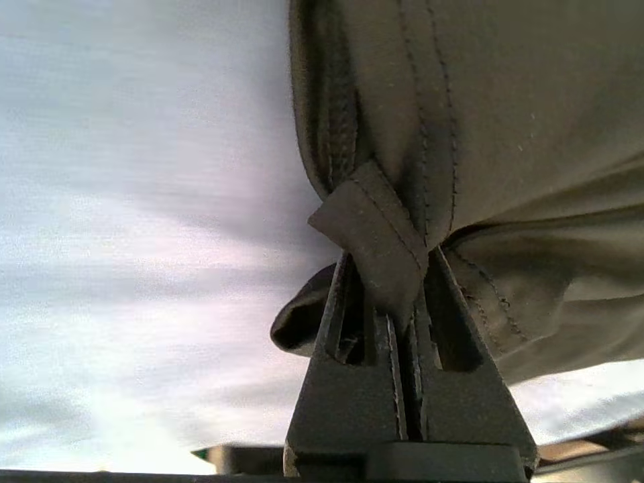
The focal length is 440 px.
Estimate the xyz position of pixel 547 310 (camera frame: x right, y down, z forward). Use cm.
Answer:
(8.9, 2.7, 16.6)

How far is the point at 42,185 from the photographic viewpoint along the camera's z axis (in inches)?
4.98

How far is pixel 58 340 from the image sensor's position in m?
0.157

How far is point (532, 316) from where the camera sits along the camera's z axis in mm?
164

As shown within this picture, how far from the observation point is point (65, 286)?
0.148 m

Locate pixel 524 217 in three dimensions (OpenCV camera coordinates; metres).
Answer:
(0.074, -0.009, 0.154)

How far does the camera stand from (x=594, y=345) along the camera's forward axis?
0.707 ft

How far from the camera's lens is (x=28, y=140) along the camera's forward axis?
0.117 m

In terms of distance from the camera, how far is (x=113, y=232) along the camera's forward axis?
0.140m

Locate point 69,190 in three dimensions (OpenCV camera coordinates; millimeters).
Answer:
(-72, -15, 128)

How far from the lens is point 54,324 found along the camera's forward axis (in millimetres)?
154

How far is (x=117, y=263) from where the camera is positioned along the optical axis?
14.6 cm
